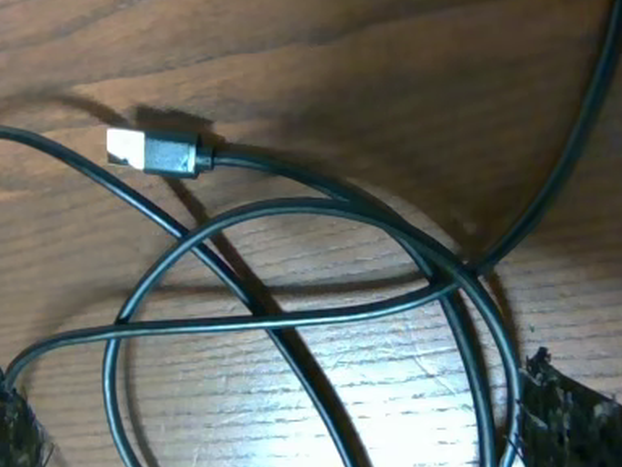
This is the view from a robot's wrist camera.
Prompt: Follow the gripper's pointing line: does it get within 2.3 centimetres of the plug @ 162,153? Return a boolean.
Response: false

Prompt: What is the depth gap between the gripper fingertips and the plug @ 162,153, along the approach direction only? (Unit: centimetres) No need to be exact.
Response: Still 9 centimetres.

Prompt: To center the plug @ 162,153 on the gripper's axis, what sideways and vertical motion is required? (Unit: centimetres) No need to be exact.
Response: Move the gripper 3 centimetres to the left and 3 centimetres up.

